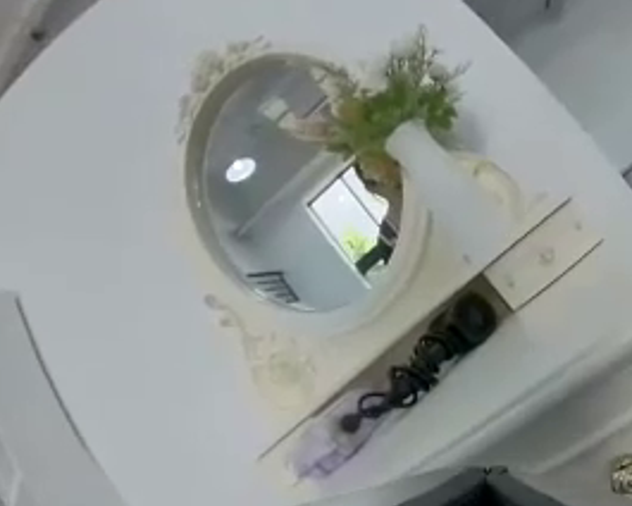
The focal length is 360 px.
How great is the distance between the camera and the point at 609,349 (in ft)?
0.50

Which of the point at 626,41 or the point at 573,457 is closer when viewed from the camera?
the point at 573,457

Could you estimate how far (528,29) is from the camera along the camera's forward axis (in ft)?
9.39

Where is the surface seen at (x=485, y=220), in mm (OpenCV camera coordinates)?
(233, -50, 471)

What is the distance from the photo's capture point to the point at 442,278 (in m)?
0.60

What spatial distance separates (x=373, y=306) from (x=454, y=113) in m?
0.37

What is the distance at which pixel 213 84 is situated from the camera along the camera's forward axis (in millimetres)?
838

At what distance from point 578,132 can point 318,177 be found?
0.51 meters

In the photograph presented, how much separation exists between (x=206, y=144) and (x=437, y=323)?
0.68m

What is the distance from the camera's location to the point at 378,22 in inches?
27.20

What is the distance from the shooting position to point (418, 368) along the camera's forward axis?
0.44m

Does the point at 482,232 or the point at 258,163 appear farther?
the point at 258,163

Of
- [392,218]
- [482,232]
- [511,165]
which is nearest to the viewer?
[482,232]

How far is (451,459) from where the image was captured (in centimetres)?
21.0

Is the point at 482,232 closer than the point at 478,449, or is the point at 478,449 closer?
the point at 478,449

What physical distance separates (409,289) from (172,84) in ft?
2.49

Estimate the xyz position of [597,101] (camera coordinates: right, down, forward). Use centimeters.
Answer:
(242.6, -152.7, 250.7)

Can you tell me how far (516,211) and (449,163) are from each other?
0.440ft

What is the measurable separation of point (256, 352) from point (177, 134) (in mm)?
517

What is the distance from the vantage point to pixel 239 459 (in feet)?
2.72

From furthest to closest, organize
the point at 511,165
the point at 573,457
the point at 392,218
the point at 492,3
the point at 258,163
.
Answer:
the point at 492,3
the point at 258,163
the point at 392,218
the point at 511,165
the point at 573,457

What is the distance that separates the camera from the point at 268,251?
0.81 m

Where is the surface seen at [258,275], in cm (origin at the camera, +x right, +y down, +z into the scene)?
(-12.0, 4.6, 80.9)
